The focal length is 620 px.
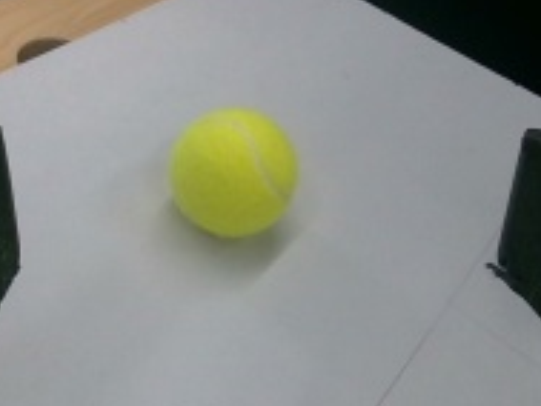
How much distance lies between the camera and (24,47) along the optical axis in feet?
1.471

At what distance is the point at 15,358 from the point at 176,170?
118mm

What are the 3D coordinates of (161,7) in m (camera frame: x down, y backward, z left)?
(-0.153, -0.482, 0.085)

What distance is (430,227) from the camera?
38.4 centimetres

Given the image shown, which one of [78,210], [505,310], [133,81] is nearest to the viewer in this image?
[78,210]

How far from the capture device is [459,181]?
0.422 meters

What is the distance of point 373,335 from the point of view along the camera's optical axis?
31.8cm

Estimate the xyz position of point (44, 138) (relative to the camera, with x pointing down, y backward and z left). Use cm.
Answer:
(-3.8, -35.5, 13.3)

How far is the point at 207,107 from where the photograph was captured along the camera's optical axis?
0.411 meters

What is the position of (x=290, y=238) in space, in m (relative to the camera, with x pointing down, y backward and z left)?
(0.020, -0.349, -0.010)

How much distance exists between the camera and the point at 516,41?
3.423 feet

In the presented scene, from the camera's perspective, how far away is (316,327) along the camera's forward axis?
31.3 cm

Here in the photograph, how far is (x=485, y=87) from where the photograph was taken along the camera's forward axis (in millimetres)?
515

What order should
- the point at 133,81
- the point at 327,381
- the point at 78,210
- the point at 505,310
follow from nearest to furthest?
the point at 327,381, the point at 78,210, the point at 505,310, the point at 133,81

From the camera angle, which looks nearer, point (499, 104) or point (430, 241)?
point (430, 241)

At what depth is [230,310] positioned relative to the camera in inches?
12.06

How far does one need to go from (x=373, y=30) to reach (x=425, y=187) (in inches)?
7.41

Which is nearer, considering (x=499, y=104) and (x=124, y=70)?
(x=124, y=70)

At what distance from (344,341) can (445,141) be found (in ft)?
0.650

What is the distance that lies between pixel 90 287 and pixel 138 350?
41 millimetres

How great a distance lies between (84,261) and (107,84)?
5.78 inches

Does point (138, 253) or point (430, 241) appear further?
point (430, 241)
